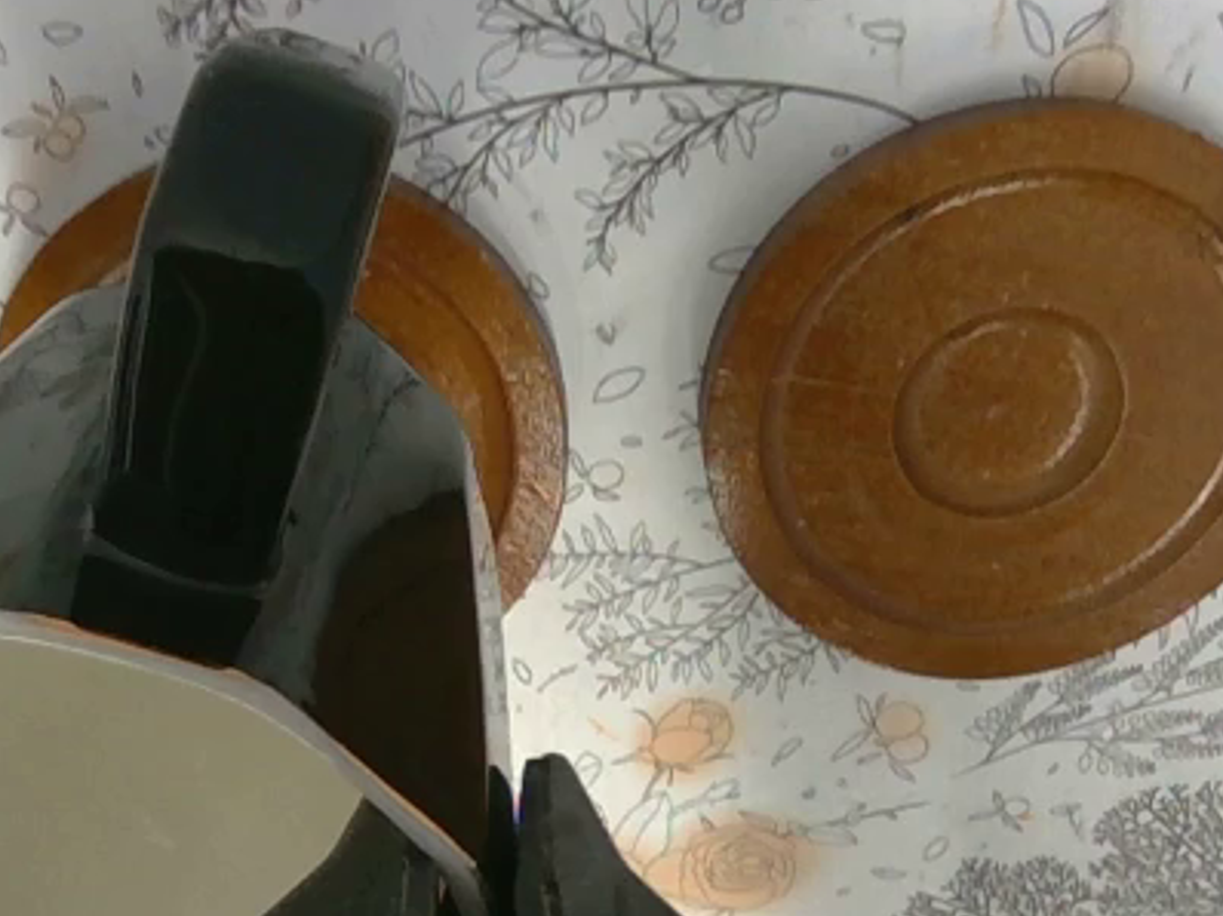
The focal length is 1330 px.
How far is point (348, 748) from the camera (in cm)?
11.1
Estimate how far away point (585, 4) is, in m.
0.216
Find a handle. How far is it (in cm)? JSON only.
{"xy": [281, 152], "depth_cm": 9.5}
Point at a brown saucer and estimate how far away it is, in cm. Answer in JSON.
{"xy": [1024, 376], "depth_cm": 23.7}
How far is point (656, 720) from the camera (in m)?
0.288
